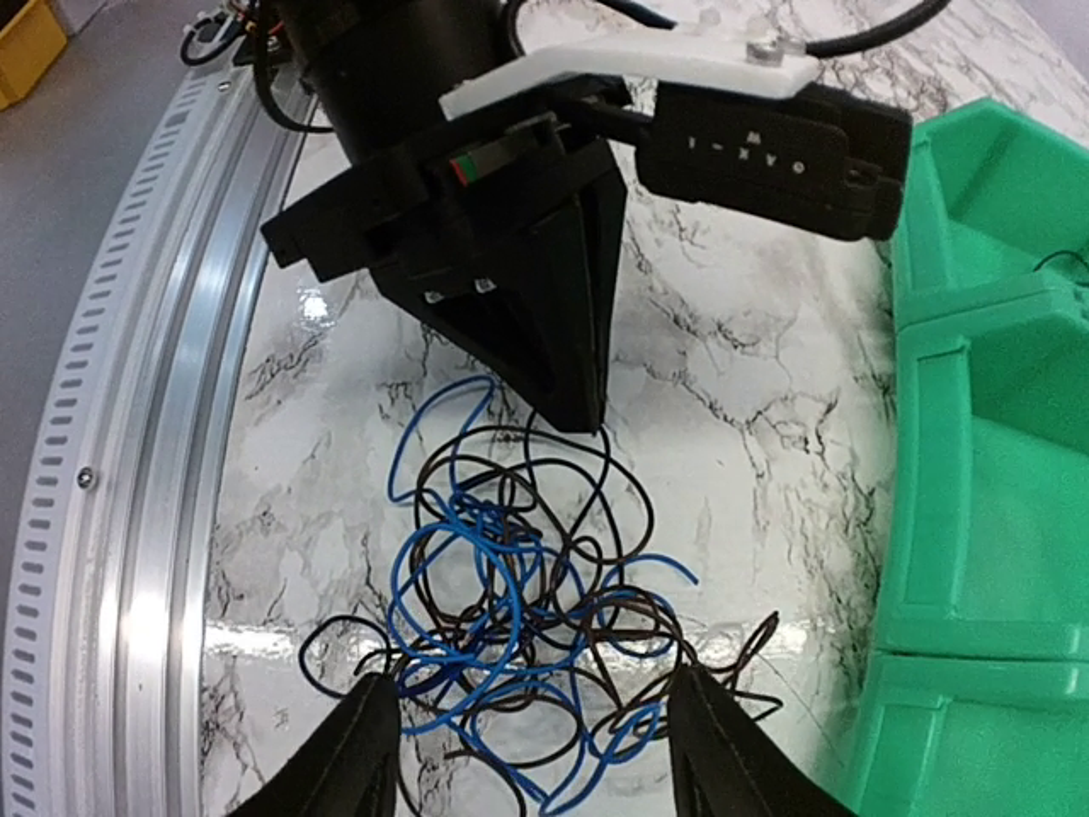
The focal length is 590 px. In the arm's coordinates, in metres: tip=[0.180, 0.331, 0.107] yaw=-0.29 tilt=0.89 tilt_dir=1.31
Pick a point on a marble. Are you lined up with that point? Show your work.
Marble: pixel (754, 407)
Spot straight below the gripper: (543, 683)
Error right in the image ~ 0.084 m
Error up in the image ~ 0.098 m
Image right, in the arm's axes = (cos(yaw), sin(yaw)) = (cos(-0.29), sin(-0.29)) = (0.958, -0.286)
Image up, in the arm's axes = (-sin(yaw), cos(yaw)) = (0.286, 0.958)
Move = error right * image right + error up * image up = 0.084 * (0.958, -0.286) + 0.098 * (0.286, 0.958) = (0.108, 0.070) m
Goal = tip + move = (0.180, 0.331) + (0.108, 0.070) = (0.288, 0.401) m
Distance to move = sqrt(0.108**2 + 0.070**2) = 0.129 m
Lined up (within 0.02 m)? 0.129 >= 0.02, so no
